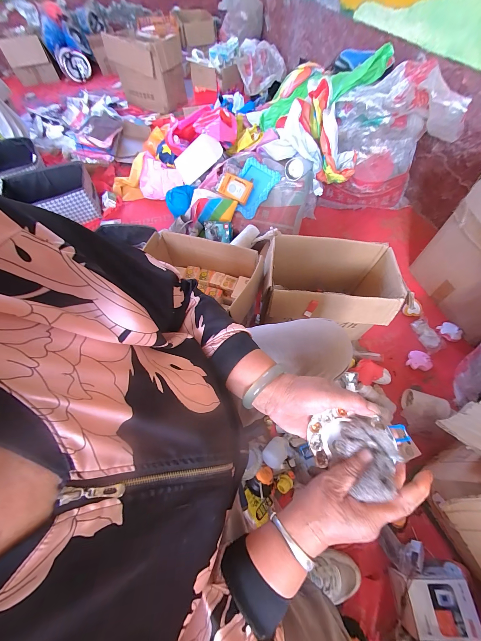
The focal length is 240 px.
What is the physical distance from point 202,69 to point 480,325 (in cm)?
264.9

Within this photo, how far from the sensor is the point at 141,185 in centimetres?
146.1

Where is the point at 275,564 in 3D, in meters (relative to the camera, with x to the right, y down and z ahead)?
(0.034, 0.239, 0.235)

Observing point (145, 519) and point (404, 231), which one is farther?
point (404, 231)

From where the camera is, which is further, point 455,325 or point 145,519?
point 455,325

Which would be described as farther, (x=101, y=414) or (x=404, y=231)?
(x=404, y=231)

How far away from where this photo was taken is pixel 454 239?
0.83 m

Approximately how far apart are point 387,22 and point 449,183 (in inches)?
31.61

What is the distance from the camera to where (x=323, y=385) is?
270mm

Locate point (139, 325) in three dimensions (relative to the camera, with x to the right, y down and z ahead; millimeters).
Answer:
(-82, 4, 193)

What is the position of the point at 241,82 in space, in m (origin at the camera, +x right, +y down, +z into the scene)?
(0.012, -1.950, 1.961)

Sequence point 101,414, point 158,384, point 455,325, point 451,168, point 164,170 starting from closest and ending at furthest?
point 101,414 → point 158,384 → point 455,325 → point 451,168 → point 164,170

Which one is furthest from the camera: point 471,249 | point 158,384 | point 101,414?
point 471,249

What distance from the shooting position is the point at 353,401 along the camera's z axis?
26.0 cm

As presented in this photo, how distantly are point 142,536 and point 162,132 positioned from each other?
2.12 meters

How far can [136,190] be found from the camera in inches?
58.13

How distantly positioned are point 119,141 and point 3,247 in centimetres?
217.1

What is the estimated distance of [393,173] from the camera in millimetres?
1018

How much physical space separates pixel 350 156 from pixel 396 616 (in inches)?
55.61

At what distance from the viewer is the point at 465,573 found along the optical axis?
611mm

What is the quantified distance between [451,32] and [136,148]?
1735 millimetres

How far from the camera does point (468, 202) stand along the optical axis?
0.76m

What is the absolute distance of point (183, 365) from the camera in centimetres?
26.2
